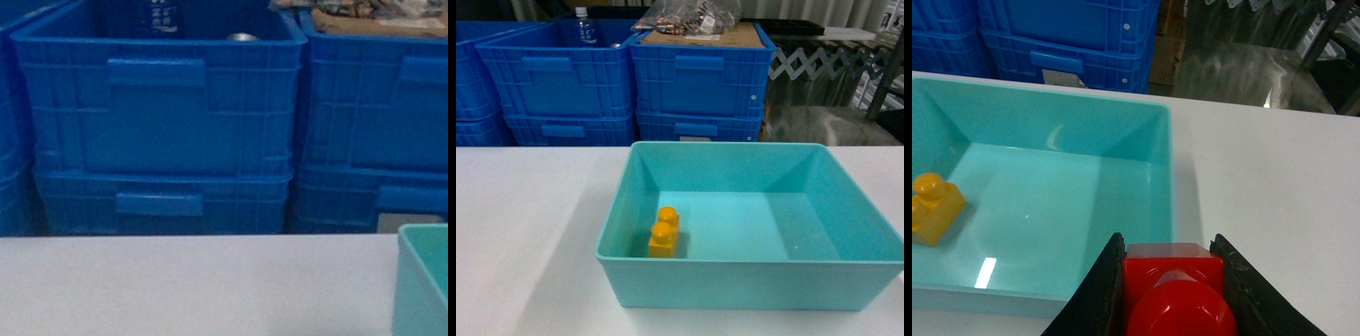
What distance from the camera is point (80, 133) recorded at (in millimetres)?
649

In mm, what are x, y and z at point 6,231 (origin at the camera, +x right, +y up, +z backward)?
(-255, -75, -649)

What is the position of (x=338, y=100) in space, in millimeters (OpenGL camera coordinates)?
(133, 78, -672)

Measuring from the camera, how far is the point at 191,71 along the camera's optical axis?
23.72 inches

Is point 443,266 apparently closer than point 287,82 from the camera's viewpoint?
Yes

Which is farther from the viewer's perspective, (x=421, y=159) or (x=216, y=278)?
(x=421, y=159)

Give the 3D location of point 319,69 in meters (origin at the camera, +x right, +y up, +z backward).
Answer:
(0.109, 0.110, -0.660)

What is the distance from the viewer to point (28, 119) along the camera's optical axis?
2.191 feet

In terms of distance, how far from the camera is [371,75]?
0.66 m

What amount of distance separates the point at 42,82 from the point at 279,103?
0.857 feet

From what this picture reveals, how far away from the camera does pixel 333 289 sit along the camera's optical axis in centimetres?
54.6

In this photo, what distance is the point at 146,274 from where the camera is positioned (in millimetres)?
566

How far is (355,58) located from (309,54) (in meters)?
0.05

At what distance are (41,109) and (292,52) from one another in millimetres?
284

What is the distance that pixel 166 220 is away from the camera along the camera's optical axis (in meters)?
0.68

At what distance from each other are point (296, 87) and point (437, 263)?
307mm

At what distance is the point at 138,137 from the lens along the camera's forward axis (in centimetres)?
64.9

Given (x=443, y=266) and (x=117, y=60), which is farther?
(x=117, y=60)

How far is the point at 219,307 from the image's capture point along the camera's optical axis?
51.8 cm

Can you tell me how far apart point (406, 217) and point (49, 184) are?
0.45 metres

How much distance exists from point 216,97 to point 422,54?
234 mm
